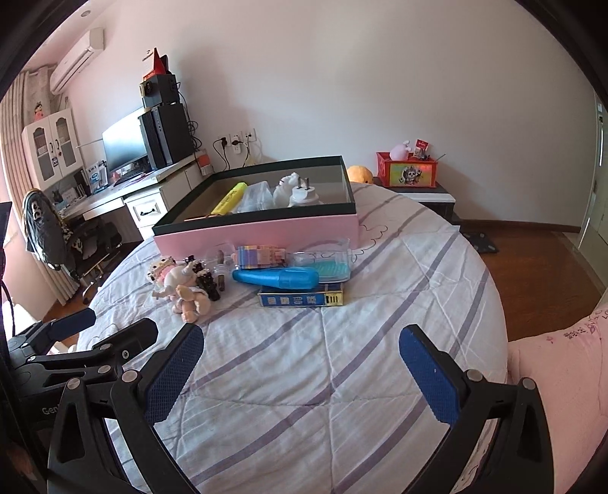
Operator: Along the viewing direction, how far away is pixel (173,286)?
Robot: 22.2 cm
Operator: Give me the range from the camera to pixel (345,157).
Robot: 132.3 cm
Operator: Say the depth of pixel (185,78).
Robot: 104.0 cm
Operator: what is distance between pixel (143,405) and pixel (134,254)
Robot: 39.1 cm
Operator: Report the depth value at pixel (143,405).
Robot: 5.3 cm
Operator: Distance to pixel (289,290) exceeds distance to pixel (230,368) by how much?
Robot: 4.9 cm
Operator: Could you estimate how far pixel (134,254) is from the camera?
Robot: 34.9 cm
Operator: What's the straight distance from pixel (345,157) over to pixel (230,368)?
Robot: 140.0 cm
